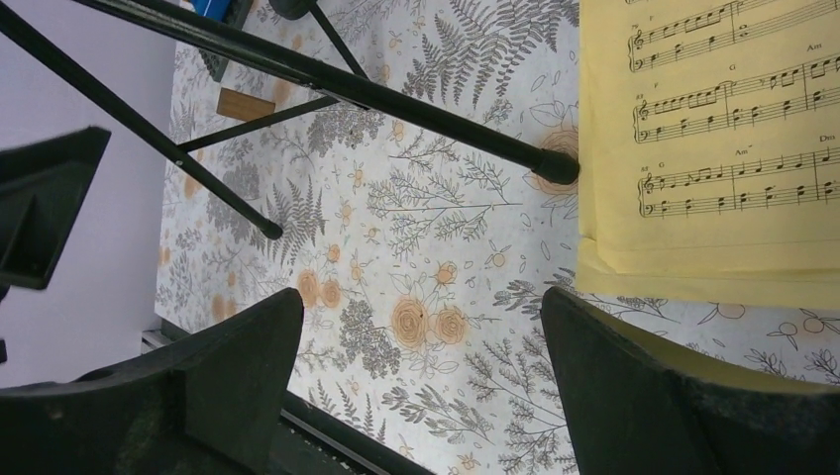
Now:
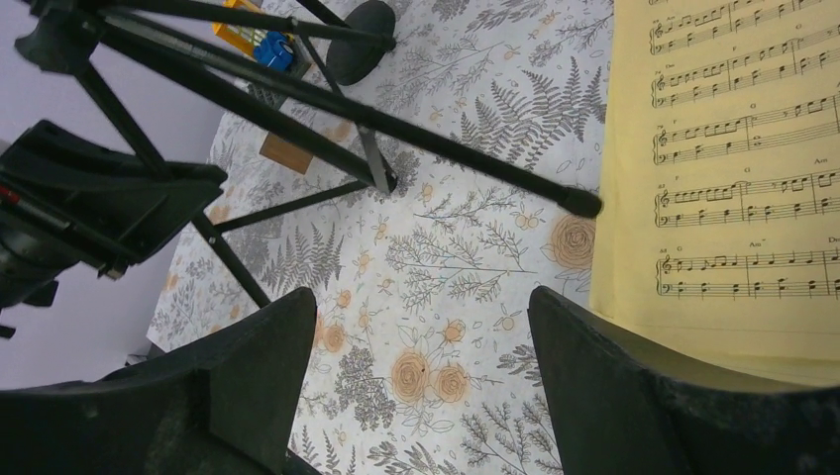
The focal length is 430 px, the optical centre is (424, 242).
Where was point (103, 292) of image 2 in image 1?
[98, 274]
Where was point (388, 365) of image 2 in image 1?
[387, 314]
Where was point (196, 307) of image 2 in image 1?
[194, 278]
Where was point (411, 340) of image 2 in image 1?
[405, 287]
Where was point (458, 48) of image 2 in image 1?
out of view
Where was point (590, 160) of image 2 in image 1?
[566, 72]
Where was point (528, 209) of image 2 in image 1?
hidden
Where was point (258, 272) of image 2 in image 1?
[245, 236]
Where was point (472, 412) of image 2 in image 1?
[474, 351]
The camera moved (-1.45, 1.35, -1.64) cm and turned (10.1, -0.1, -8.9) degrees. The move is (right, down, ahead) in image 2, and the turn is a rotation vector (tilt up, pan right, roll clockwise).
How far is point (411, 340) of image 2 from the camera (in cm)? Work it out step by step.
Match in image 1: (405, 287)
Lens distortion: small
With the camera's turn undone = (405, 287) rotated by (-10.1, 0.1, 8.9) degrees = (392, 362)
Parallax in y = 362 - 340 = 22 px
Pixels from centre = 362 - 242 = 120 px
Depth = (focal length * move down - pixels from centre * move ahead) / parallax = (430 * 1.35 - 120 * (-1.64)) / 22 = (580.5 - (-196.8)) / 22 = 777.3 / 22 = 35.3 cm
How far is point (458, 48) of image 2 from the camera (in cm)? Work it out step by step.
Match in image 1: out of view, so can't triangulate
Depth ≈ 42.6 cm
